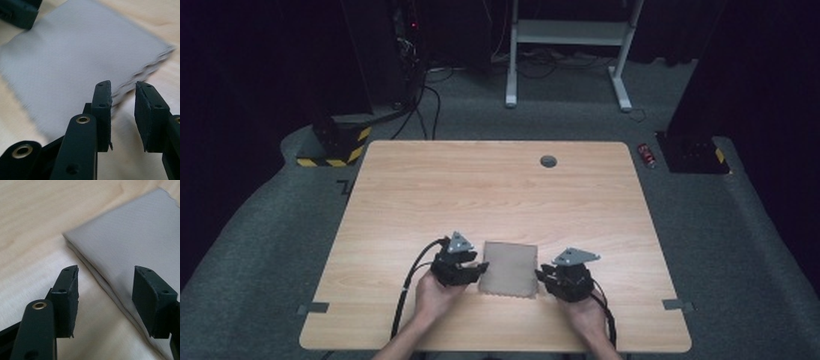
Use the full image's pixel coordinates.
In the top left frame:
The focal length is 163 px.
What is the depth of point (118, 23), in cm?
17.3
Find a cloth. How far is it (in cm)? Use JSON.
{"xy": [75, 64], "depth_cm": 14.8}
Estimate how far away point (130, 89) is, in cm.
13.2
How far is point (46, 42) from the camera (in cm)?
16.7
